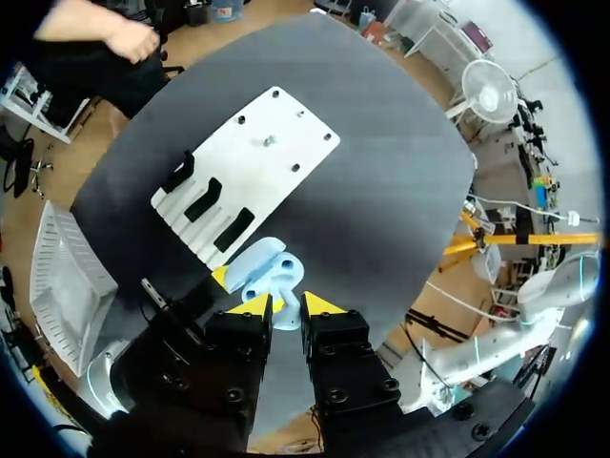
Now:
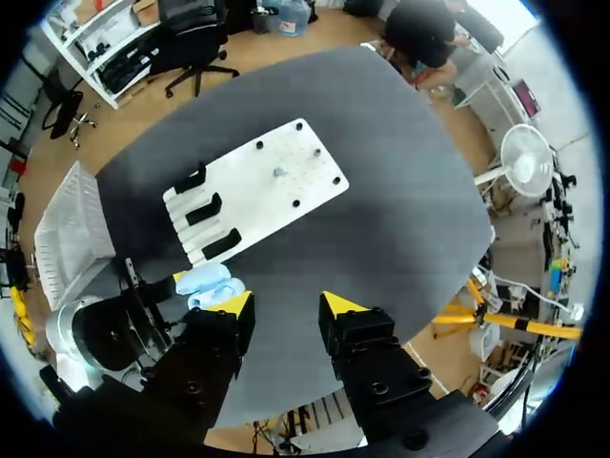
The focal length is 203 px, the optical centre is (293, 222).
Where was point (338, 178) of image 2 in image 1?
[329, 134]
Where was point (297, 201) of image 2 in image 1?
[297, 165]
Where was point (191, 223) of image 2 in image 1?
[192, 220]
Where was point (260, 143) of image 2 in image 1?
[242, 118]
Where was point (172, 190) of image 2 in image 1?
[160, 191]
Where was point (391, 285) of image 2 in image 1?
[403, 226]
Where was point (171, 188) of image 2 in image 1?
[158, 190]
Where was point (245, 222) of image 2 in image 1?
[250, 200]
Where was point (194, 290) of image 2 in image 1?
[245, 281]
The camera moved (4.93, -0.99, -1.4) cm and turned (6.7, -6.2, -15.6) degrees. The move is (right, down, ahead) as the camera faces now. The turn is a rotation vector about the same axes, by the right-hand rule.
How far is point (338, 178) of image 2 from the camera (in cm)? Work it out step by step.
Same point in image 1: (329, 134)
Lens distortion: too large to triangulate
Estimated depth ≈ 32.7 cm
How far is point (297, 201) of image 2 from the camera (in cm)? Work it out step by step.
Same point in image 1: (297, 165)
Lens distortion: small
Without the rotation = (297, 165) rotated by (-6.7, 6.2, 15.6) degrees = (330, 195)
Parallax in x = 330 - 297 = 33 px
Pixels from centre = 330 - 293 = 37 px
Depth = (focal length × move right - pixels from centre × move ahead) / parallax = (203 × 4.93 - 37 × (-1.4)) / 33 = (1000.79 - (-51.8)) / 33 = 1052.59 / 33 = 31.9 cm
